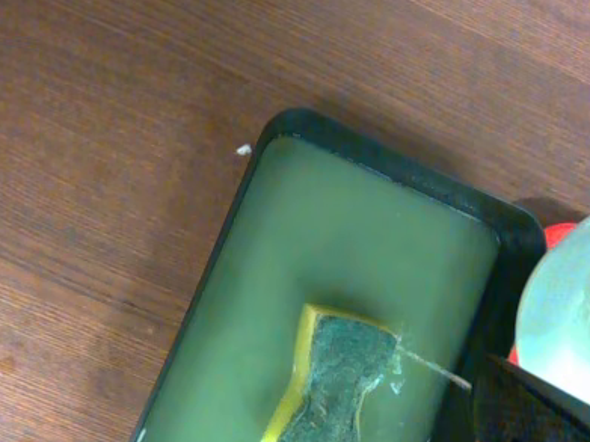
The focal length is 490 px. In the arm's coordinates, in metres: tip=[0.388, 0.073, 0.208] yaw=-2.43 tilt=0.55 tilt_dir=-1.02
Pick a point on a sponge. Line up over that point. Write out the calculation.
Sponge: pixel (344, 344)
Going straight down, the gripper lands at: (200, 296)
Error right in the image ≈ 0.086 m
Error up in the image ≈ -0.028 m
Image right, in the arm's axes = (cos(yaw), sin(yaw)) = (cos(-2.43), sin(-2.43)) = (-0.757, -0.653)
Image up, in the arm's axes = (-sin(yaw), cos(yaw)) = (0.653, -0.757)
Move = error right × image right + error up × image up = 0.086 × (-0.757, -0.653) + (-0.028) × (0.653, -0.757) = (-0.083, -0.035) m
Goal = tip + move = (0.388, 0.073) + (-0.083, -0.035) = (0.305, 0.038) m
Length of the move = √((-0.083)² + (-0.035)²) = 0.090 m
Lined up already (within 0.02 m)? 0.090 ≥ 0.02, so no
